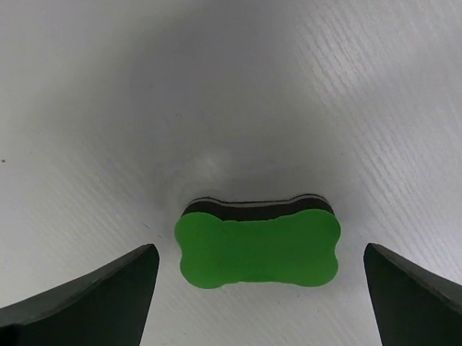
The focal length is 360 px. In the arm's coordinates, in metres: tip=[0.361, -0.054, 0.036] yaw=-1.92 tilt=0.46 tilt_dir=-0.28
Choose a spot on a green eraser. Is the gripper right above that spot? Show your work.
Green eraser: pixel (281, 242)
Where the gripper would land: (260, 241)
Gap right in the image ≈ 0.009 m
Gap up in the image ≈ 0.000 m
Image right, in the arm's axes = (cos(yaw), sin(yaw)) = (cos(-1.92), sin(-1.92)) = (-0.342, -0.940)
Image up, in the arm's axes = (-sin(yaw), cos(yaw)) = (0.940, -0.342)
Move = gap right · image right + gap up · image up = 0.009 · (-0.342, -0.940) + 0.000 · (0.940, -0.342) = (-0.003, -0.008) m
Target = tip + move = (0.361, -0.054) + (-0.003, -0.008) = (0.358, -0.062) m
Length of the move = √((-0.003)² + (-0.008)²) = 0.009 m
Lined up (within 0.02 m)? 0.009 < 0.02, so yes
